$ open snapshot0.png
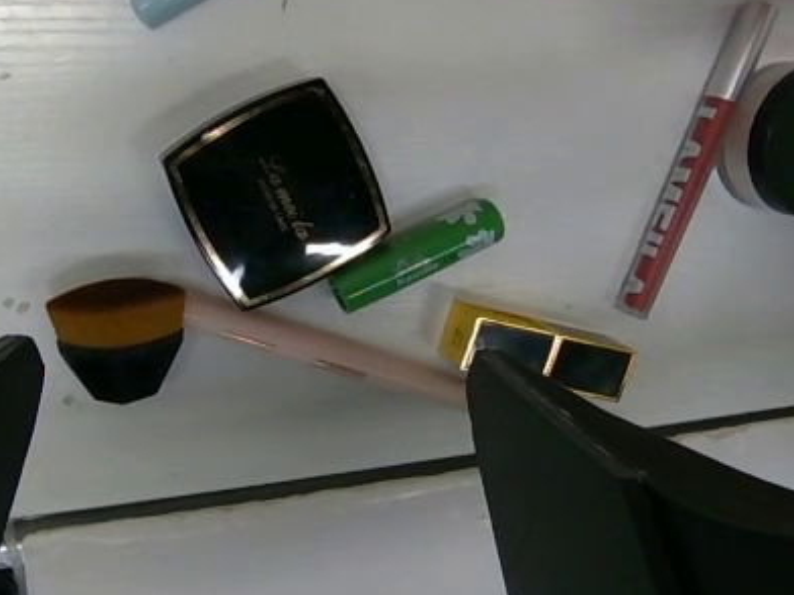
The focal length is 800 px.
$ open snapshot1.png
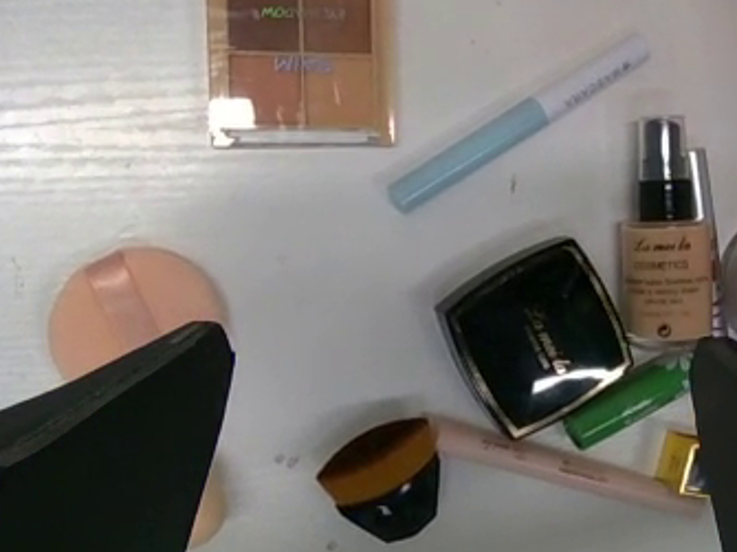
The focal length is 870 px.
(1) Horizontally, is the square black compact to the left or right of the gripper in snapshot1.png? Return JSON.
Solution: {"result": "right"}
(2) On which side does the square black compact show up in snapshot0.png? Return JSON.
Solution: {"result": "left"}
